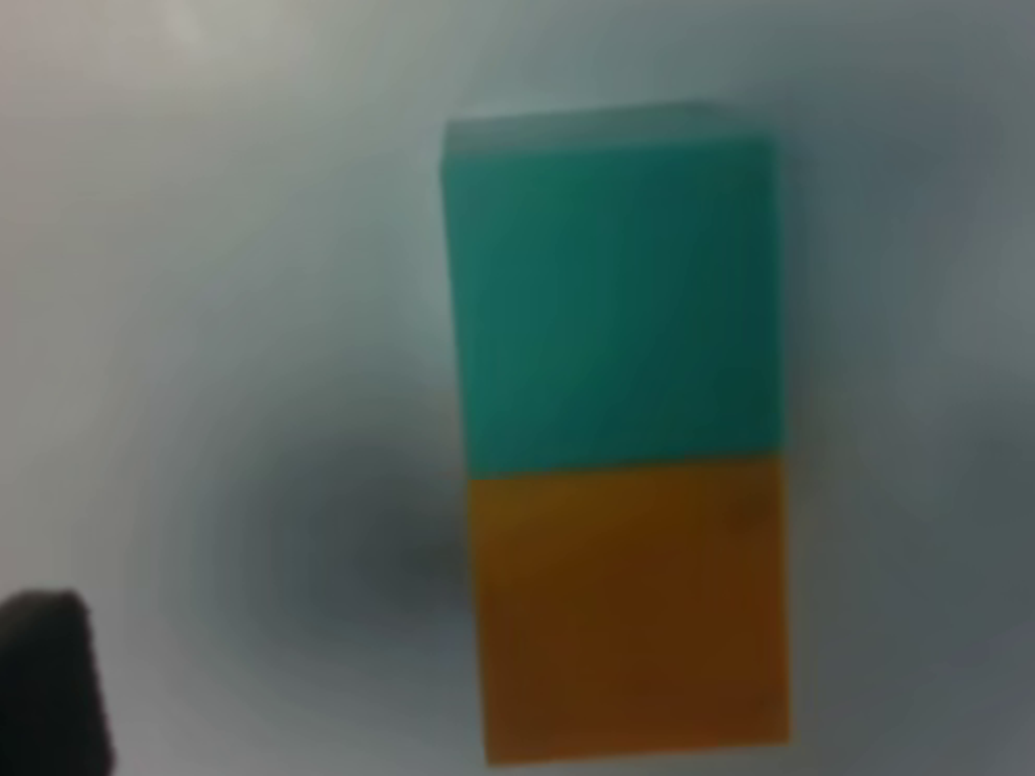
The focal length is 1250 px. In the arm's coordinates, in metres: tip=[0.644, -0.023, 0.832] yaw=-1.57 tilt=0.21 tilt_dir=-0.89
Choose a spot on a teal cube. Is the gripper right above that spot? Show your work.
Teal cube: pixel (614, 234)
Where the gripper would land: (528, 480)
Gap right in the image ≈ 0.011 m
Gap up in the image ≈ 0.031 m
Image right, in the arm's axes = (cos(yaw), sin(yaw)) = (cos(-1.57), sin(-1.57)) = (0.001, -1.000)
Image up, in the arm's axes = (-sin(yaw), cos(yaw)) = (1.000, 0.001)
Move = gap right × image right + gap up × image up = 0.011 × (0.001, -1.000) + 0.031 × (1.000, 0.001) = (0.031, -0.011) m
Target = tip + move = (0.644, -0.023) + (0.031, -0.011) = (0.675, -0.034) m
Length of the move = √(0.031² + (-0.011)²) = 0.033 m
Lined up (within 0.02 m)? 0.033 ≥ 0.02, so no
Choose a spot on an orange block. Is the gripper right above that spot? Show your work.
Orange block: pixel (631, 599)
Where the gripper would land: (528, 480)
Gap right in the image ≈ 0.013 m
Gap up in the image ≈ -0.017 m
Image right, in the arm's axes = (cos(yaw), sin(yaw)) = (cos(-1.57), sin(-1.57)) = (0.001, -1.000)
Image up, in the arm's axes = (-sin(yaw), cos(yaw)) = (1.000, 0.001)
Move = gap right × image right + gap up × image up = 0.013 × (0.001, -1.000) + (-0.017) × (1.000, 0.001) = (-0.017, -0.013) m
Target = tip + move = (0.644, -0.023) + (-0.017, -0.013) = (0.627, -0.036) m
Length of the move = √((-0.017)² + (-0.013)²) = 0.021 m
Lined up (within 0.02 m)? 0.021 ≥ 0.02, so no
